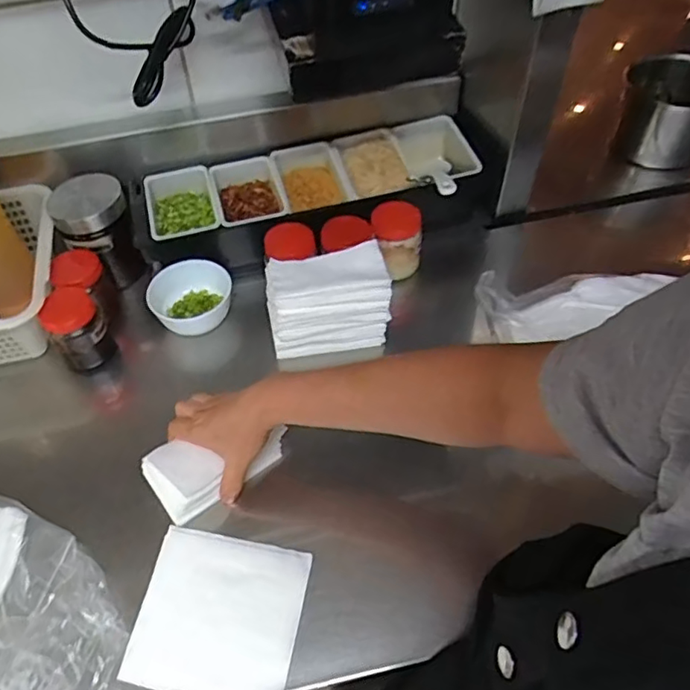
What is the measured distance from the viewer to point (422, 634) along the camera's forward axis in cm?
52.0

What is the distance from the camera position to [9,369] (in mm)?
732

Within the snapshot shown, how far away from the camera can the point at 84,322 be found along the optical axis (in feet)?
2.216

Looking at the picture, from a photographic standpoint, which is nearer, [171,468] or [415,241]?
[171,468]

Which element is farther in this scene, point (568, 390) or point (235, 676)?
point (235, 676)

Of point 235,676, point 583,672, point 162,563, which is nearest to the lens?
point 583,672

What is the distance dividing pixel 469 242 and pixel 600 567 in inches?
26.33

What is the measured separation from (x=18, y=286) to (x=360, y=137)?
51.2cm

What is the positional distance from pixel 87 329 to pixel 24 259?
0.115 m

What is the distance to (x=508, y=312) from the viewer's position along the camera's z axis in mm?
651

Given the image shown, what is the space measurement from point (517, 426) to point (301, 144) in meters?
0.580

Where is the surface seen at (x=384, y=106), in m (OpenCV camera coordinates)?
(0.059, -0.361, 0.903)

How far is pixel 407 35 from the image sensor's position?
24.40 inches

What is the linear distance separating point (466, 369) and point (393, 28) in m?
0.372

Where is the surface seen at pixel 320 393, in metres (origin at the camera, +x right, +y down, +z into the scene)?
(-0.022, 0.043, 0.511)

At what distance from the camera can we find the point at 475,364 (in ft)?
1.486

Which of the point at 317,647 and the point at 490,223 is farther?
the point at 490,223

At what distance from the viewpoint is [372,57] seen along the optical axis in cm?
62.0

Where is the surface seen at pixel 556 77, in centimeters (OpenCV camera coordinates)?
(35.5, -45.3, 103.0)

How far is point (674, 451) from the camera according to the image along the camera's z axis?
232 mm

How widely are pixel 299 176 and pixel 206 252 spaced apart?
170mm

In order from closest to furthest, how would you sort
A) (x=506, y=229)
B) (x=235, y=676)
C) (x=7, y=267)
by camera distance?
1. (x=235, y=676)
2. (x=7, y=267)
3. (x=506, y=229)

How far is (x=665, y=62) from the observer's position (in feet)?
3.358
